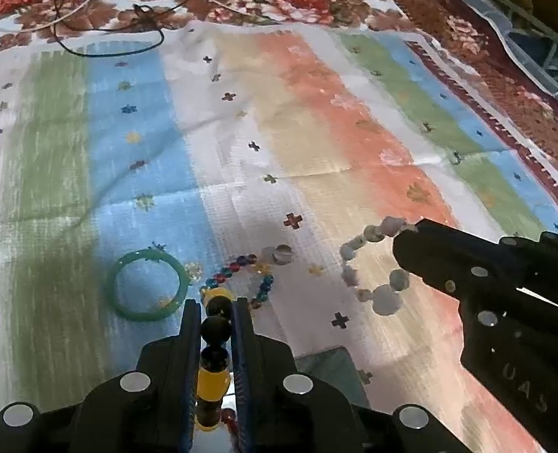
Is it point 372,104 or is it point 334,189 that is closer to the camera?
point 334,189

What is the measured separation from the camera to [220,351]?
114 mm

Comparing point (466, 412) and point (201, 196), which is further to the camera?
point (201, 196)

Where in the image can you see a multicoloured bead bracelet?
(239, 276)

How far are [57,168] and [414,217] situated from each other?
43.0 cm

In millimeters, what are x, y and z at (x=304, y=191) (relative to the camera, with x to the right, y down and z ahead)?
(29, -39, 425)

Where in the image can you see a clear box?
(324, 360)

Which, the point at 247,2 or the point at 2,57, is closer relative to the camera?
the point at 2,57

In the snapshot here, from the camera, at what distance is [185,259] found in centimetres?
34.5

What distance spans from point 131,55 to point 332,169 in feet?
1.261

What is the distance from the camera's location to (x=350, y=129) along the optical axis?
1.727ft

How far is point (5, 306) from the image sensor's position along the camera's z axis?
0.869 feet

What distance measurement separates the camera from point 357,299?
354mm

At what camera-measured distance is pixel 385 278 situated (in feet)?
1.237

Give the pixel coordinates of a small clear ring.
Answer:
[282, 254]

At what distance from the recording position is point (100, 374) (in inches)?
10.06

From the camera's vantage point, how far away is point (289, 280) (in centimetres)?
35.3

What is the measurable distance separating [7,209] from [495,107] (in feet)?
3.124

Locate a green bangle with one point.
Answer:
(146, 284)

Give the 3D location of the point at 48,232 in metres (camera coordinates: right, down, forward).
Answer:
(-0.227, 0.007, 0.324)

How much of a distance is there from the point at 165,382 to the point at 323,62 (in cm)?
67.3
